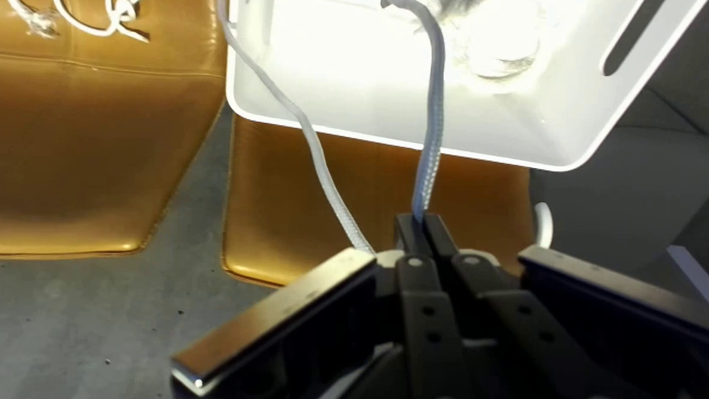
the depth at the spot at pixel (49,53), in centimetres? The spot at pixel (49,53) sits about 55cm away.
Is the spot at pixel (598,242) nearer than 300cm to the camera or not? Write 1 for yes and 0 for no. 1
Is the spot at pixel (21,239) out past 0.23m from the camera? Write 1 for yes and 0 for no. 1
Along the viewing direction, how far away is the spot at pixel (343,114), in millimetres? About 477mm from the camera.
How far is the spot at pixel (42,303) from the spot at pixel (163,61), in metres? ~0.32m
